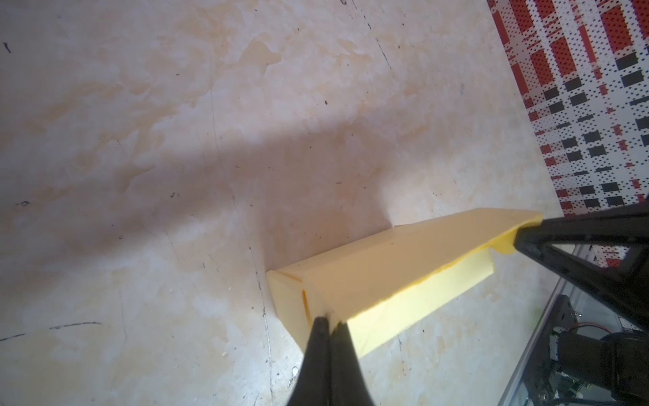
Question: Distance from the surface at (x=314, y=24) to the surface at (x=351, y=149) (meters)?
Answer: 0.138

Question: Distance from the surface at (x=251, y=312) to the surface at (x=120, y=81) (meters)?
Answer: 0.196

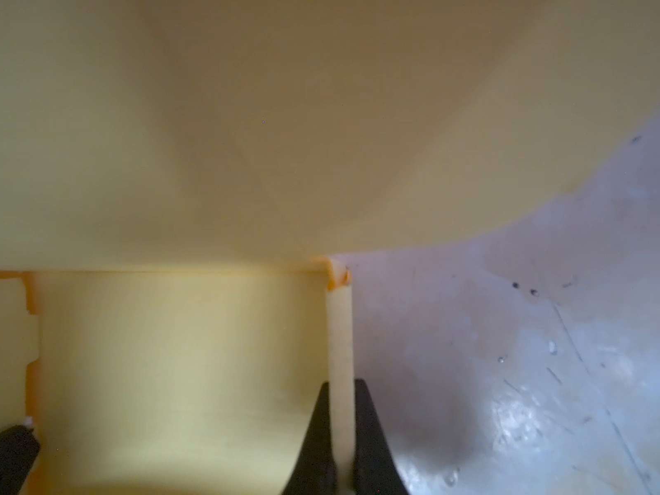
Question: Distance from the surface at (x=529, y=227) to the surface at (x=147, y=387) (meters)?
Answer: 0.155

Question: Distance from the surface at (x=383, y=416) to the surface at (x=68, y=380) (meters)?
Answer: 0.135

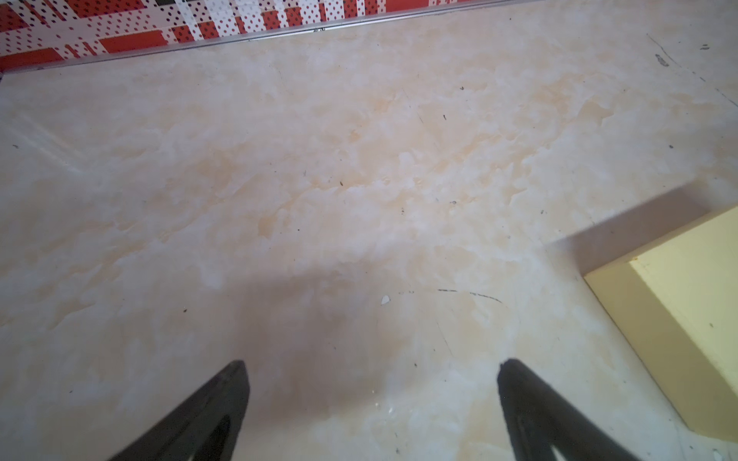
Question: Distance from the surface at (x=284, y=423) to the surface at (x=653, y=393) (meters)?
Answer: 0.244

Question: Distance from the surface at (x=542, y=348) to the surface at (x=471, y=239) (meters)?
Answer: 0.086

